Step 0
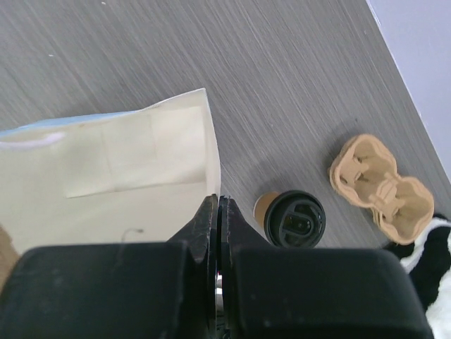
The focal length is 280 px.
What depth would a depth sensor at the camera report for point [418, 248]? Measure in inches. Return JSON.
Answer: {"value_in": 19.3}
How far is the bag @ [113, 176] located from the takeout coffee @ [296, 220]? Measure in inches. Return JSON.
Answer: {"value_in": 10.2}
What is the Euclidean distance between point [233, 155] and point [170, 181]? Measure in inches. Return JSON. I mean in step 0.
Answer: {"value_in": 4.2}
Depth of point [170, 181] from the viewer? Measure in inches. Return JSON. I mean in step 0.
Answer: {"value_in": 15.9}
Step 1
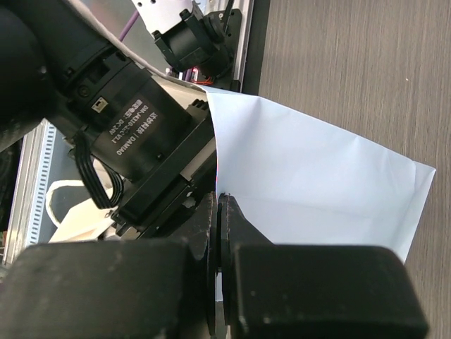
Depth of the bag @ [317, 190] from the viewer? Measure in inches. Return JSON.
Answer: {"value_in": 8.6}
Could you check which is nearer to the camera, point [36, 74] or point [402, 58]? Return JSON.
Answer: {"value": "point [36, 74]"}
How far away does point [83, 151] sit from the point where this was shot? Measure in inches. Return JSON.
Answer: {"value_in": 5.4}
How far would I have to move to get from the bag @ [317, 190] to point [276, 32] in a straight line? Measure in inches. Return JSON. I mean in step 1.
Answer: {"value_in": 14.0}
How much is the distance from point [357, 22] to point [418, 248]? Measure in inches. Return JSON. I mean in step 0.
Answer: {"value_in": 16.3}
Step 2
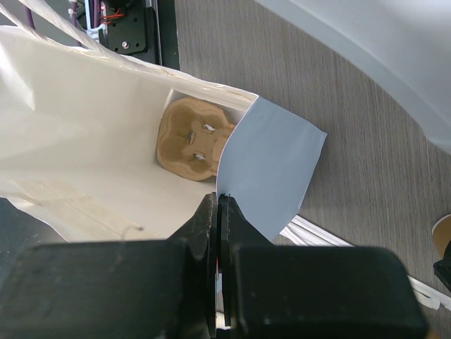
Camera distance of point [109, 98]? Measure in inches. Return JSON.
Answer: {"value_in": 11.8}
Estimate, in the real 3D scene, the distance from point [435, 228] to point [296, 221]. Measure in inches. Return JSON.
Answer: {"value_in": 6.6}
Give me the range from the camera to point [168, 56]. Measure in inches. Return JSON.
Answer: {"value_in": 17.4}
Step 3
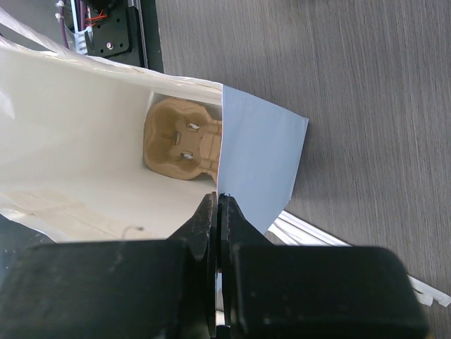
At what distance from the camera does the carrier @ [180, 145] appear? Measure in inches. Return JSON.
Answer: {"value_in": 14.9}
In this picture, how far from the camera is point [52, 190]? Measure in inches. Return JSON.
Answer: {"value_in": 9.6}
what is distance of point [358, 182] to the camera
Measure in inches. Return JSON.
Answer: {"value_in": 14.1}
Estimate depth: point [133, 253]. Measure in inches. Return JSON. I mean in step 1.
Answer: {"value_in": 1.3}
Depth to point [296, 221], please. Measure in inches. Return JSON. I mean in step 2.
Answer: {"value_in": 15.5}
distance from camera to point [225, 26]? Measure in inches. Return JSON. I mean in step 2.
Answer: {"value_in": 16.1}
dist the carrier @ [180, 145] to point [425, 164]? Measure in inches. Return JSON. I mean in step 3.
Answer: {"value_in": 12.2}
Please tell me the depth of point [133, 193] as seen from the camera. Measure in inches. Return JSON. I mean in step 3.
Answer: {"value_in": 11.5}
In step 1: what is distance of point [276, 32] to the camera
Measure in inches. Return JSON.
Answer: {"value_in": 18.5}
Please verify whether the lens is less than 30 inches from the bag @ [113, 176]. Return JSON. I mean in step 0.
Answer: {"value": true}
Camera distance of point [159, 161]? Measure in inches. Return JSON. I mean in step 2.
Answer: {"value_in": 14.7}
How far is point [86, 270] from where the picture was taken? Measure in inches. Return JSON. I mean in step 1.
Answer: {"value_in": 1.3}
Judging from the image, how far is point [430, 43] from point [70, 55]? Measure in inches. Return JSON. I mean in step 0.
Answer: {"value_in": 21.4}
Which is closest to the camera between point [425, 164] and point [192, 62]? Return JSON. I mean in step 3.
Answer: {"value": "point [425, 164]"}
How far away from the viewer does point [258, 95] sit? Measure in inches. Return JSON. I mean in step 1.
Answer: {"value_in": 18.6}
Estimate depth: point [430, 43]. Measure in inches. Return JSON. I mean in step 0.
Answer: {"value_in": 17.1}
